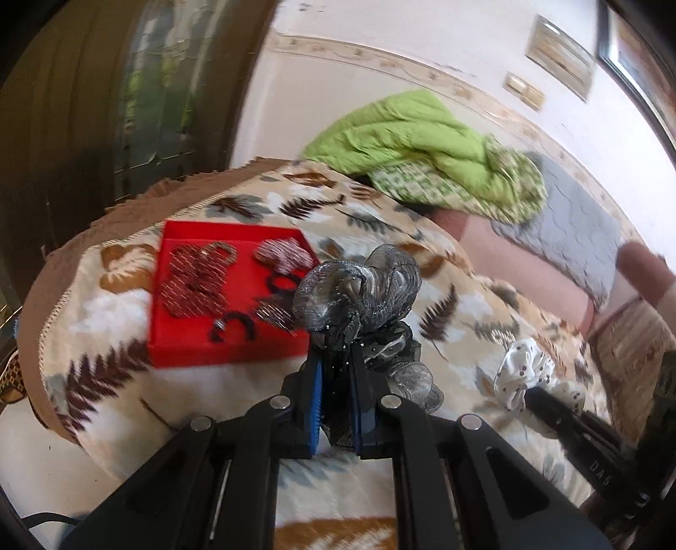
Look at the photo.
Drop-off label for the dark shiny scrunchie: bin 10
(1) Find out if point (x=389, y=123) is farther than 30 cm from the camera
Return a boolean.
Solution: true
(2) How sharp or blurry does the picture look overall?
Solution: Somewhat soft and blurry
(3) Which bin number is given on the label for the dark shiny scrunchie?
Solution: The label says it goes in bin 10.
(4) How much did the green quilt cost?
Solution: The photo can't show what the quilt cost.
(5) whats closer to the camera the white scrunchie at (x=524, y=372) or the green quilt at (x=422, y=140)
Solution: white scrunchie
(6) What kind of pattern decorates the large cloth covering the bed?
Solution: Leaves and flowers
